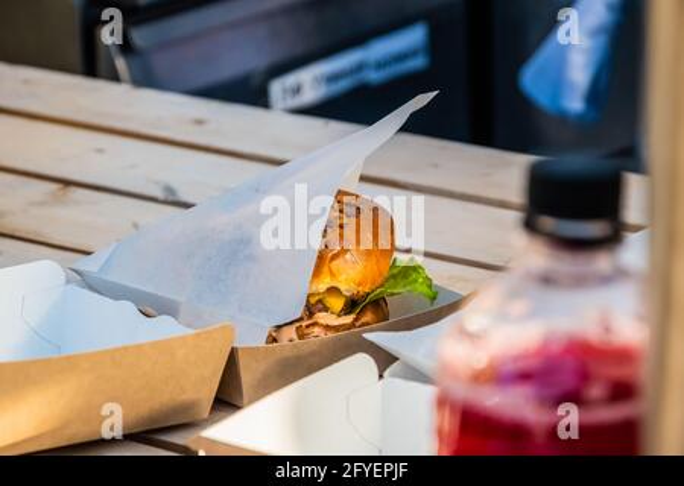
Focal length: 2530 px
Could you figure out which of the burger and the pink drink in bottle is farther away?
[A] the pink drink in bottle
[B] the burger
B
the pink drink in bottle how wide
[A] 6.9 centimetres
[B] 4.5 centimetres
A
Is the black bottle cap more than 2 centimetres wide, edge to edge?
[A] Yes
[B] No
A
